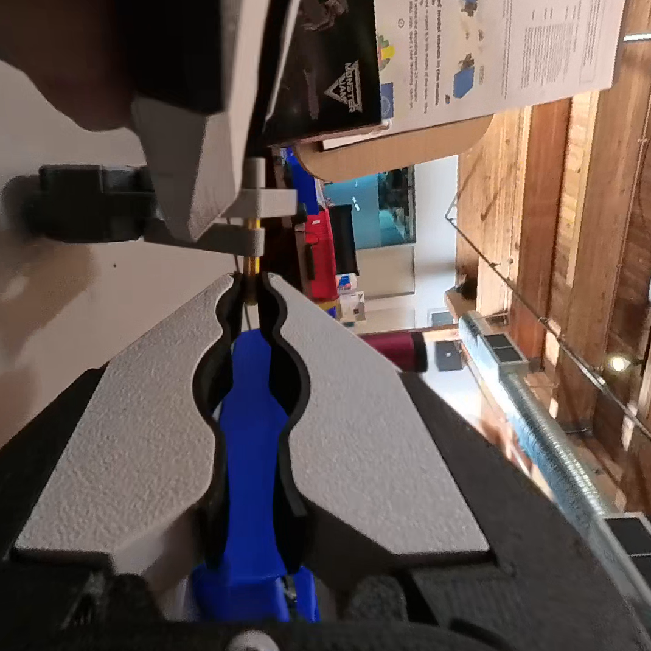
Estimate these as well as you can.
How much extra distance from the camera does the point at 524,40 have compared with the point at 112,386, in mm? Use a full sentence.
The additional distance from the camera to the point at 524,40, beyond the point at 112,386, is 454 mm.
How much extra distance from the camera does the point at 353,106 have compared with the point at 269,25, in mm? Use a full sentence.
The additional distance from the camera to the point at 353,106, beyond the point at 269,25, is 202 mm.
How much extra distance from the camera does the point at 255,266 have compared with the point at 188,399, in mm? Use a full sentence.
The additional distance from the camera to the point at 255,266, beyond the point at 188,399, is 56 mm.
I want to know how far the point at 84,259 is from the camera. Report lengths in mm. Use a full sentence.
The camera sees the point at 84,259 at a depth of 181 mm.
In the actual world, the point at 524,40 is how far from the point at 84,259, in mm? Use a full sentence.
The distance from the point at 524,40 to the point at 84,259 is 531 mm.
